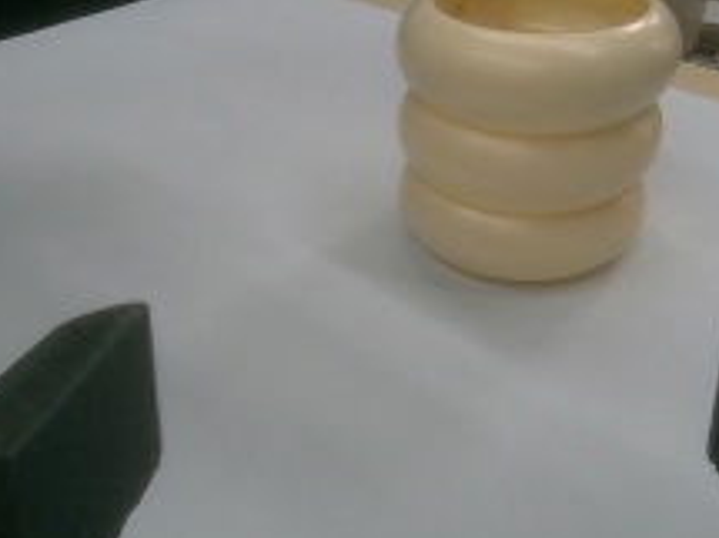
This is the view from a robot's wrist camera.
- the spot at pixel (513, 178) depth from viewpoint: 10.2 inches
- estimated 3D distance, the spot at pixel (362, 489) to the cup at (536, 125): 5.2 inches
- the cup at (536, 125) depth from viewpoint: 9.7 inches
- the spot at pixel (269, 275) depth (from camera): 12.0 inches
- camera depth of the spot at pixel (362, 489): 8.6 inches
